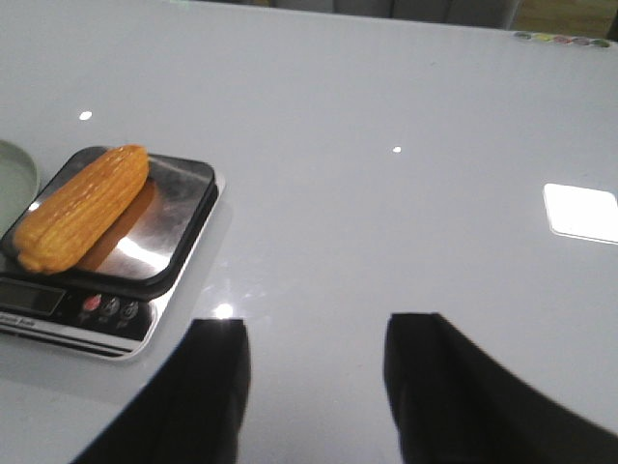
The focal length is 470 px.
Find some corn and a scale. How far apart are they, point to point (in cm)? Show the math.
Corn: at (56, 234), depth: about 32.9 cm
Scale: at (99, 308), depth: about 34.5 cm
Offset across the image: about 5.9 cm
Depth offset = 34.5 - 32.9 = 1.6 cm
Straight-line distance = sqrt(offset across the image^2 + depth offset^2) = sqrt(5.9^2 + 1.6^2) = 6.1 cm
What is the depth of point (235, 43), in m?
0.686
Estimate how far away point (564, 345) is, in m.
0.361
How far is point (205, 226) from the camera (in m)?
0.407
